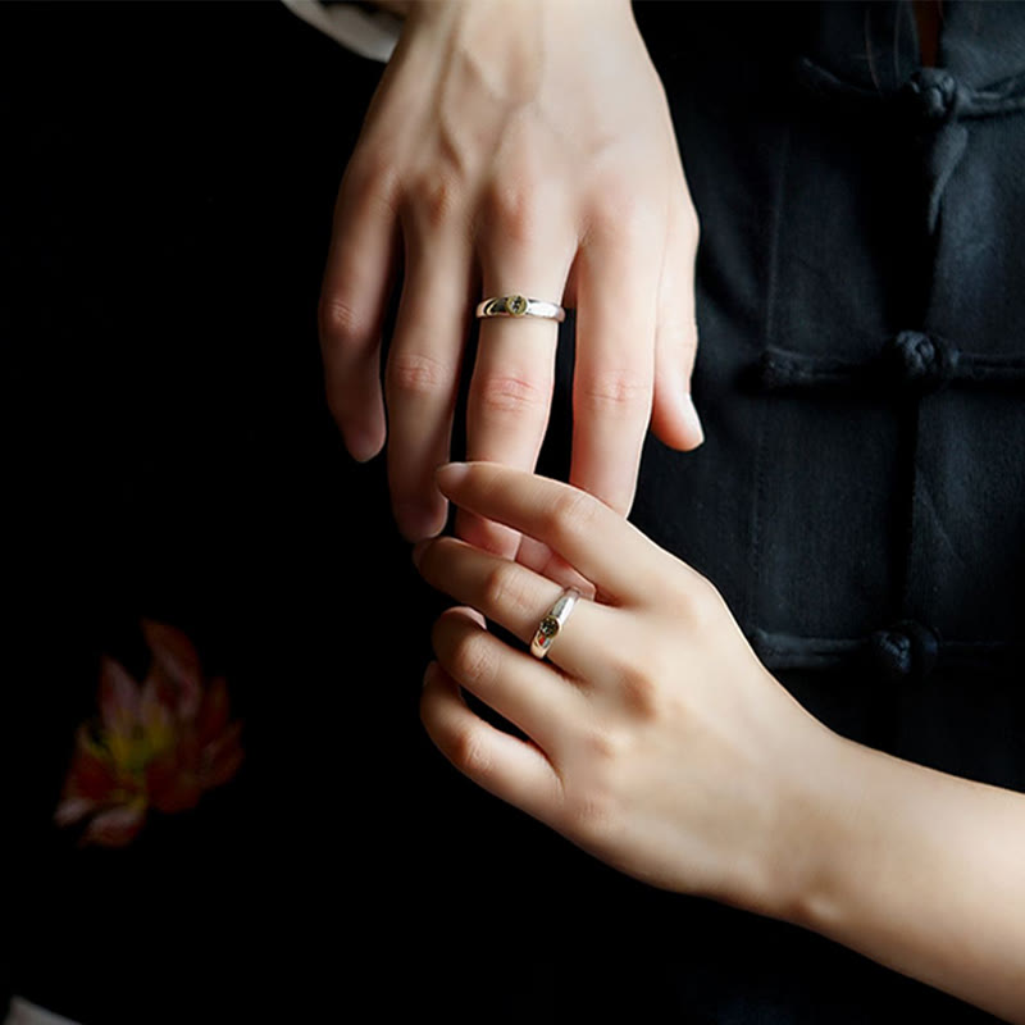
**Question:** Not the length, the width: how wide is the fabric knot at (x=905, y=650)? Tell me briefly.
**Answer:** 0.014 metres or so.

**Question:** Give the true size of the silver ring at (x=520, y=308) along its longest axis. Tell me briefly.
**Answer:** I make the silver ring at (x=520, y=308) about 0.020 metres.

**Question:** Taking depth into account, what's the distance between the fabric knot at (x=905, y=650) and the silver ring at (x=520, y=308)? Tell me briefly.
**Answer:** They're about 0.122 metres apart.

